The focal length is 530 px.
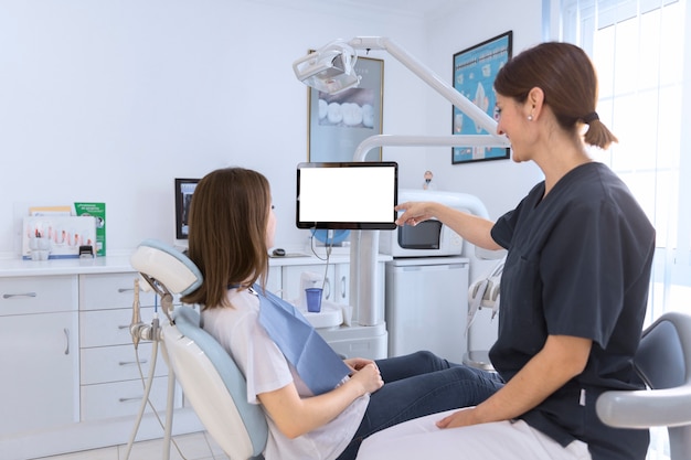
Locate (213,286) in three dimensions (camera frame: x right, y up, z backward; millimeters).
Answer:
(-289, -123, -1166)

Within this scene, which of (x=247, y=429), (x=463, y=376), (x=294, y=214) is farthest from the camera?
(x=294, y=214)

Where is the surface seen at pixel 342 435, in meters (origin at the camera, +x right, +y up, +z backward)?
(-0.01, -0.47, -1.21)

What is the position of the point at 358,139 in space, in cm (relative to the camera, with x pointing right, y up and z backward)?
(8, 59, -349)

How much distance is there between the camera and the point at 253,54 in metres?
3.16

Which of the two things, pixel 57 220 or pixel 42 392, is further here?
pixel 57 220

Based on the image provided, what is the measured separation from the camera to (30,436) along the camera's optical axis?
2.39m

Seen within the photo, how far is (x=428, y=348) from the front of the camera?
3.10 meters

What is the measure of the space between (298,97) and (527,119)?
2.41 metres

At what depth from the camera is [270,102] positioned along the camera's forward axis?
3.22 metres

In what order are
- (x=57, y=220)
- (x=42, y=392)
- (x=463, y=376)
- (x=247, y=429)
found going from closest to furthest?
1. (x=247, y=429)
2. (x=463, y=376)
3. (x=42, y=392)
4. (x=57, y=220)

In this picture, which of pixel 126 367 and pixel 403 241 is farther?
pixel 403 241

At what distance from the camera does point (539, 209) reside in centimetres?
108

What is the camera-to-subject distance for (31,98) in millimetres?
2695

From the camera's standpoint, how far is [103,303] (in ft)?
7.89

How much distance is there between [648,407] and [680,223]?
151 centimetres

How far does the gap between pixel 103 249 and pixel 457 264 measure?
1995 mm

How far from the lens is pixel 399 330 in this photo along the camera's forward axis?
299cm

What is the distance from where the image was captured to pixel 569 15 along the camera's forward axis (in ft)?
8.55

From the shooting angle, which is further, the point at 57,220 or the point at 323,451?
the point at 57,220

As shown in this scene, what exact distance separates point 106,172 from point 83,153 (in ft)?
0.48

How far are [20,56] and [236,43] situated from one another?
1112mm

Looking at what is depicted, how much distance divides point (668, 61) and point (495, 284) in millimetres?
1122
